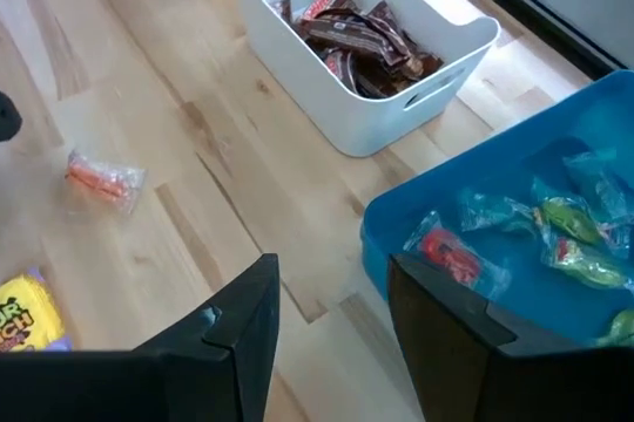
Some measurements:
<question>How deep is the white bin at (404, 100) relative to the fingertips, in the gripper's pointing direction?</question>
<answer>6.8 inches</answer>
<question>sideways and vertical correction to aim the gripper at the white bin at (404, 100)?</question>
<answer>right 2.2 inches, up 1.3 inches</answer>
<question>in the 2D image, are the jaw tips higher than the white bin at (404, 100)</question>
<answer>no</answer>
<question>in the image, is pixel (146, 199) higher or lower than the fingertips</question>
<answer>higher</answer>
